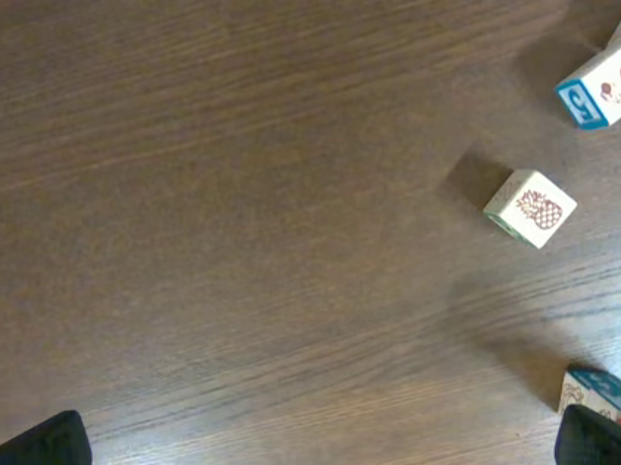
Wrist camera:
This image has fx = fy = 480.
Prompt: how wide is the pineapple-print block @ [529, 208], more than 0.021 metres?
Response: yes

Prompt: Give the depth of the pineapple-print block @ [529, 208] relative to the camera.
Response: It's about 252 millimetres away.

